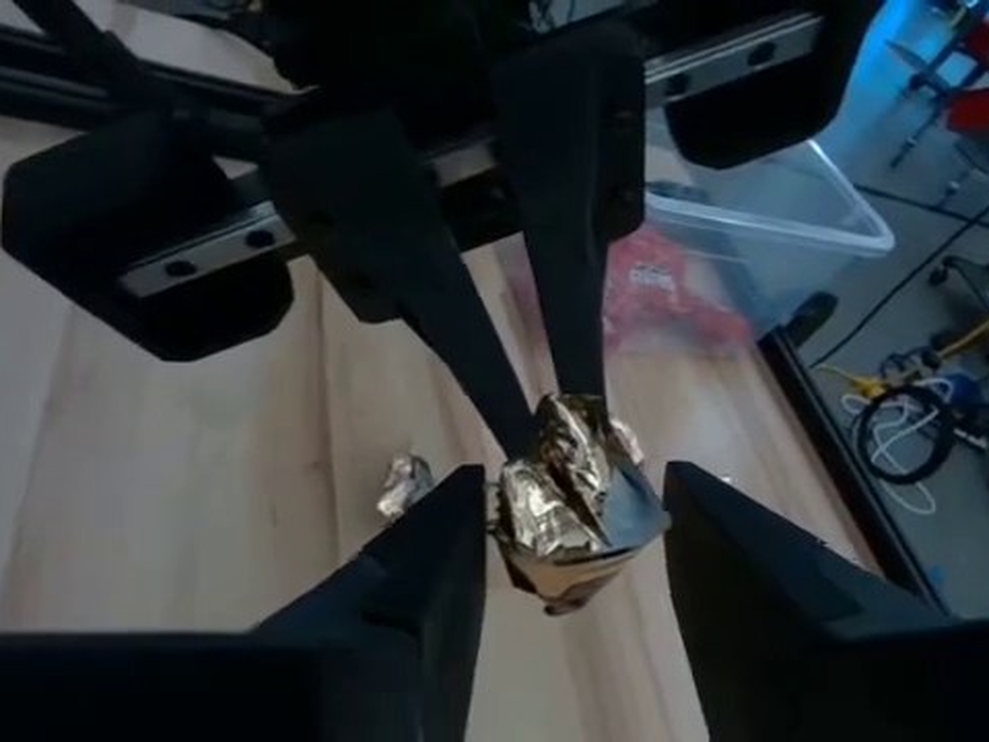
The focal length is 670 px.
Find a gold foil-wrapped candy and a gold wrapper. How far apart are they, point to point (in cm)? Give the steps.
Gold foil-wrapped candy: at (580, 514), depth ≈ 11.1 cm
Gold wrapper: at (411, 473), depth ≈ 35.7 cm
Difference across the image ≈ 6.6 cm
Depth difference = 35.7 - 11.1 = 24.6 cm
Distance = sqrt(difference across the image^2 + depth difference^2) = sqrt(6.6^2 + 24.6^2) = 25.5 cm
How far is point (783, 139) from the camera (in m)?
0.172
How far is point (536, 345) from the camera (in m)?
0.485
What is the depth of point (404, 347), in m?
0.436
